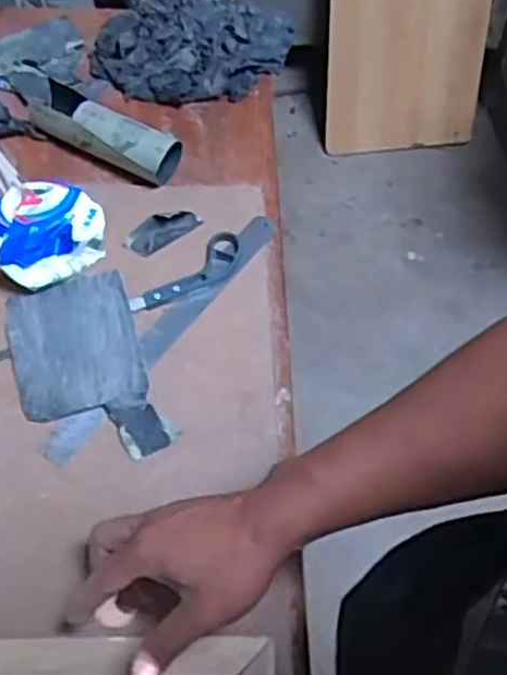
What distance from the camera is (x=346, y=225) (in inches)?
69.67

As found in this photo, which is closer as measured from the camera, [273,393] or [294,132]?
[273,393]

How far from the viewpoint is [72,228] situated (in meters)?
0.741

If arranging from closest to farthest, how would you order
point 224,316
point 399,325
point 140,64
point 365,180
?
point 224,316 < point 140,64 < point 399,325 < point 365,180

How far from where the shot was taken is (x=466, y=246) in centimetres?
181.4

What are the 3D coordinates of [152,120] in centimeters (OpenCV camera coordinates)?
(-11.7, -25.1, 89.4)

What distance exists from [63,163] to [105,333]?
0.752 ft

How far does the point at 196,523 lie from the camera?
1.745 feet

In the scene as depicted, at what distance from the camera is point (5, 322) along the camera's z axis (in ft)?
2.379

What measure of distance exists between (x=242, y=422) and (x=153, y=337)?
0.387 feet

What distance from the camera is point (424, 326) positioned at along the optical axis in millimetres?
1663

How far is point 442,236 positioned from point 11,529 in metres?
1.387

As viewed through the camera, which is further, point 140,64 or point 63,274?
point 140,64

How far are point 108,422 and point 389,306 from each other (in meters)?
1.085

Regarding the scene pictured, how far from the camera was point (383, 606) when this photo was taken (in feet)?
1.652

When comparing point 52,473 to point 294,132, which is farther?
point 294,132

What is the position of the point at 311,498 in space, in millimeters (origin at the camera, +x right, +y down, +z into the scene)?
(35, 99, 504)

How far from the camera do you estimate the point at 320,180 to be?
181.2 cm

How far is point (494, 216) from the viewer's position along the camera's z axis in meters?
1.862

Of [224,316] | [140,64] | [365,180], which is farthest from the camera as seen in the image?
[365,180]

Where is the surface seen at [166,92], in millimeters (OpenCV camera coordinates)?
(-100, -283, 889)

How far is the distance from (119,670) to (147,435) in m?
0.181

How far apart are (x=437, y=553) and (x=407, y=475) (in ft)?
0.182
